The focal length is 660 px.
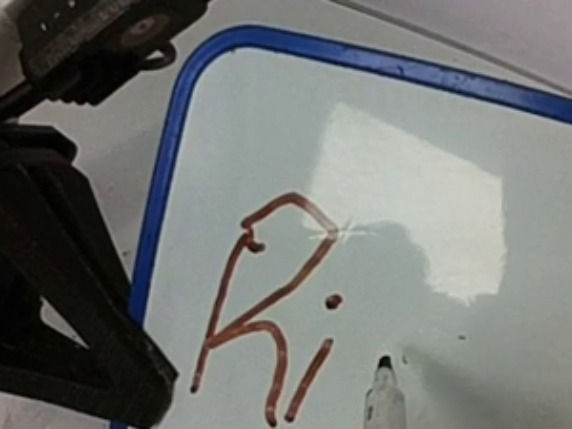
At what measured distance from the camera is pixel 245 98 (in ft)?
0.527

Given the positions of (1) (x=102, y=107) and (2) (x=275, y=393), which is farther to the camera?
(1) (x=102, y=107)

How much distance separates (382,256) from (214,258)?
4.4cm

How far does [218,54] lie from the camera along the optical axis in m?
0.162

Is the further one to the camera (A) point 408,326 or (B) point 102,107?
(B) point 102,107

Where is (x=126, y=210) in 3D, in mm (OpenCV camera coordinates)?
(-100, -2, 405)

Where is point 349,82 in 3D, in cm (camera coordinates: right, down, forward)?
(1.5, -3.1, 15.0)

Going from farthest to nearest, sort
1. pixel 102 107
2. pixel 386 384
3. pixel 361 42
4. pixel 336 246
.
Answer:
1. pixel 361 42
2. pixel 102 107
3. pixel 336 246
4. pixel 386 384

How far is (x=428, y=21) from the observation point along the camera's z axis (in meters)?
0.661

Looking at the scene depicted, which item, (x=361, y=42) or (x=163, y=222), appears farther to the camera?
(x=361, y=42)

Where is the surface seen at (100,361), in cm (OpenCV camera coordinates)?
(-5.1, 4.0, 17.3)

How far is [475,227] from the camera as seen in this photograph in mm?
143

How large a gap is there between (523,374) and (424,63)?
2.96 inches

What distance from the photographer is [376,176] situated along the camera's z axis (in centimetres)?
15.0

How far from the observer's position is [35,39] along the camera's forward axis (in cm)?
16.2

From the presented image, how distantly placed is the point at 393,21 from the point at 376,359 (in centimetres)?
60.1

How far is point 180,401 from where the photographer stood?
6.87 inches

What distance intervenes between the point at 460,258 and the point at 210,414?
7.9cm

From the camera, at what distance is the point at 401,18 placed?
685mm

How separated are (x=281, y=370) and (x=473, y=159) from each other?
0.071 meters

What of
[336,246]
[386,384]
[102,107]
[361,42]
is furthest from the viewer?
[361,42]

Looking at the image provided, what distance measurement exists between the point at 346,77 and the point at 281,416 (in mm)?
86

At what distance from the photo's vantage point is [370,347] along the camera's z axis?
15.4 centimetres
